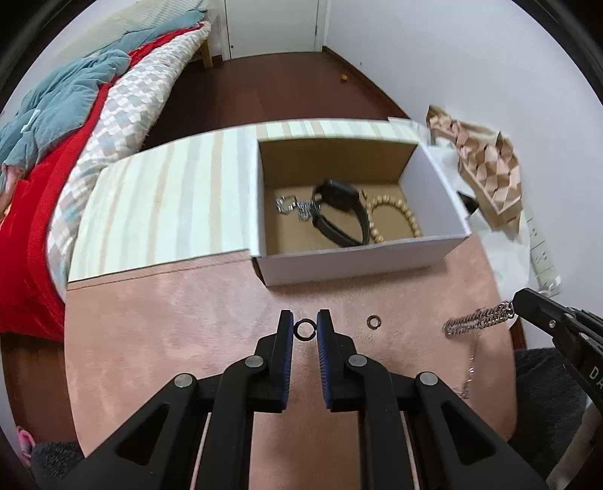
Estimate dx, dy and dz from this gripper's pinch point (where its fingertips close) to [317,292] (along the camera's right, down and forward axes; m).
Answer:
(0.014, -0.002, 0.079)

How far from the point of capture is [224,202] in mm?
245

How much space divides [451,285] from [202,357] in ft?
0.870

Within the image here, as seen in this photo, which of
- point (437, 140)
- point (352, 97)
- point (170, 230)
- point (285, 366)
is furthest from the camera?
point (352, 97)

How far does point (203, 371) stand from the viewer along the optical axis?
17.4 centimetres

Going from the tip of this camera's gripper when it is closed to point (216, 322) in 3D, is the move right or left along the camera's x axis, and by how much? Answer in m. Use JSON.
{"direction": "left", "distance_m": 0.079}

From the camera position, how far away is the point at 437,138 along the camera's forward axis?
661 millimetres

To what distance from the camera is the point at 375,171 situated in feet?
0.813

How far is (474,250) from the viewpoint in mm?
239

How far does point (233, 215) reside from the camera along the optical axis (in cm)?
23.9

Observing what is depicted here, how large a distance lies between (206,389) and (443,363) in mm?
219

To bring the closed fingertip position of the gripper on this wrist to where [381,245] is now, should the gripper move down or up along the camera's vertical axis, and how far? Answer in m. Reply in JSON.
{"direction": "up", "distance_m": 0.042}

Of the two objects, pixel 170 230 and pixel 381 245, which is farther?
pixel 170 230

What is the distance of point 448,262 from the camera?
9.04 inches

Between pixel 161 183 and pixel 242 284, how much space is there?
0.610ft

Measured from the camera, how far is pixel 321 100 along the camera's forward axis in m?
1.112

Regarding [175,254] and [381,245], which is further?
[175,254]

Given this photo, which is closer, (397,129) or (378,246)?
(378,246)

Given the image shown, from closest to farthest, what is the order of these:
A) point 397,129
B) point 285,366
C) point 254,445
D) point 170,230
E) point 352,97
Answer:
1. point 285,366
2. point 254,445
3. point 170,230
4. point 397,129
5. point 352,97

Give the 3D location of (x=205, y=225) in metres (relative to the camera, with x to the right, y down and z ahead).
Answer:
(-0.105, -0.033, 0.233)

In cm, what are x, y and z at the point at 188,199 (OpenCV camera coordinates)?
(-13.7, -6.8, 24.6)

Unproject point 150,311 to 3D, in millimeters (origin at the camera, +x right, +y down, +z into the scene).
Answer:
(-153, 55, 191)

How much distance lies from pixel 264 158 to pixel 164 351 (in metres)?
0.211

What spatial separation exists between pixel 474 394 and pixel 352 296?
0.619ft

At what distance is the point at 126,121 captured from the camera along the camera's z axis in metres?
0.323

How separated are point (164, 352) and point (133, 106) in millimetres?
545

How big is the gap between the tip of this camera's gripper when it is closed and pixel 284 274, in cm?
5.4
